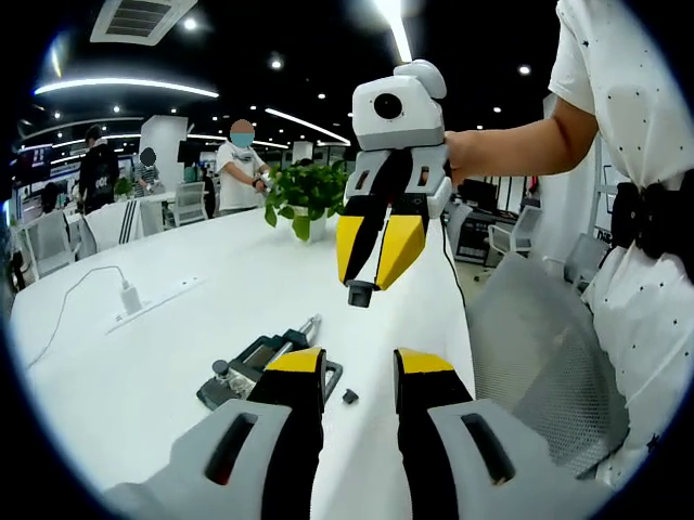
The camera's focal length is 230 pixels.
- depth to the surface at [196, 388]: 20 cm
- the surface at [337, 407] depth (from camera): 22 cm
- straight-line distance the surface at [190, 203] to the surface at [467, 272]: 374 cm
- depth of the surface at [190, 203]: 248 cm
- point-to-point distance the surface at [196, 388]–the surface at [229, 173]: 173 cm
